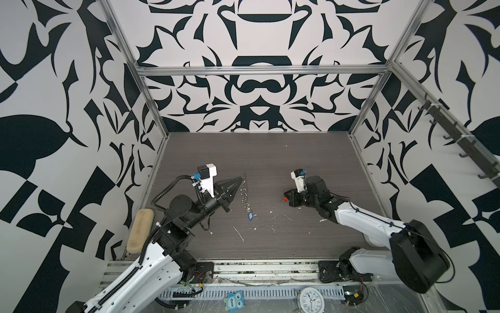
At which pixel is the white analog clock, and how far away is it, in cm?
(310, 300), 66.7 cm
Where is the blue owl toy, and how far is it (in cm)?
(233, 302), 67.6 cm
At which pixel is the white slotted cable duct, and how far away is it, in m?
(204, 293), 0.712 m
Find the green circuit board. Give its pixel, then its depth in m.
(354, 295), 0.711 m
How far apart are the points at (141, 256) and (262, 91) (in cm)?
88.7
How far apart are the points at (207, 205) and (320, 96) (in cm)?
86.4
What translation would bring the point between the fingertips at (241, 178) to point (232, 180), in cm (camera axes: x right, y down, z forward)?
-2.4, 0.4, -2.2
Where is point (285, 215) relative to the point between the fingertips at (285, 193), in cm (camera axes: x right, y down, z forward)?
0.6, 10.5, 2.1
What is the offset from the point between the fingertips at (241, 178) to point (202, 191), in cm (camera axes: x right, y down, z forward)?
-10.6, 2.7, -7.0
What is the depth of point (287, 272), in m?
0.760
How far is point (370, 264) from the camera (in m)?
0.568
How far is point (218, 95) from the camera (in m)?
1.090
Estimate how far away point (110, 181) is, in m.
0.809
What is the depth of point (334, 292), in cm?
71.4
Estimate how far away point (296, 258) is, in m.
0.791
